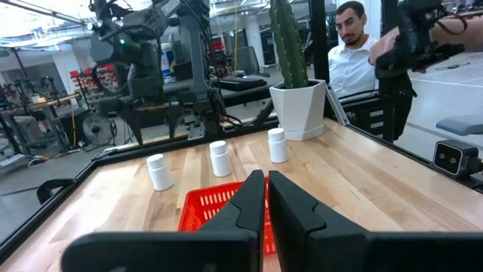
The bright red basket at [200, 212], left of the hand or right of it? left
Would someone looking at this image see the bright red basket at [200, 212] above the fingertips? no
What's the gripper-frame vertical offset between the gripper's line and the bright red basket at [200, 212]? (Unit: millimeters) down 159
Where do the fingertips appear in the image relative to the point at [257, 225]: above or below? above
